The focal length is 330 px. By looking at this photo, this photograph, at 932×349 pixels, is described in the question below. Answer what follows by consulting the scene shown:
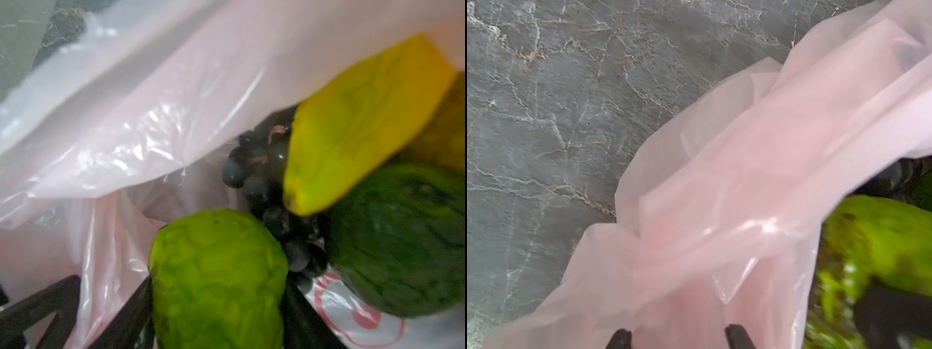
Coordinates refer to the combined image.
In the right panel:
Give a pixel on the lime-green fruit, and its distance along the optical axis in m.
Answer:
(899, 250), 0.116 m

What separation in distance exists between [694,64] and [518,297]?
13.4cm

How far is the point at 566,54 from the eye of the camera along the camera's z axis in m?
0.15

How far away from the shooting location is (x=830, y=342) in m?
0.12

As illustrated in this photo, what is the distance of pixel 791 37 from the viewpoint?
0.20 meters

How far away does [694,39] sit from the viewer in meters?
0.18

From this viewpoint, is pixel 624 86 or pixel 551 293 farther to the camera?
pixel 624 86

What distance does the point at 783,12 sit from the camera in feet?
0.67

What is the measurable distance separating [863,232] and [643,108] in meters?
0.11

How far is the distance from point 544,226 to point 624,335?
0.260 ft

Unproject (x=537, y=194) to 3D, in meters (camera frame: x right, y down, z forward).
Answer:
(-0.072, 0.008, 0.144)

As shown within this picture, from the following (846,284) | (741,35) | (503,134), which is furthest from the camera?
(741,35)

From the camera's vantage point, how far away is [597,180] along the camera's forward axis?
6.07 inches

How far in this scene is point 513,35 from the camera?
0.15m

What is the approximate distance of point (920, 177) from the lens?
0.595 feet

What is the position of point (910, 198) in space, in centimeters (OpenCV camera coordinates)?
(10.8, 1.1, 17.9)

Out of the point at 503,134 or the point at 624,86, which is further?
the point at 624,86

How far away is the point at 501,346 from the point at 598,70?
0.12 m
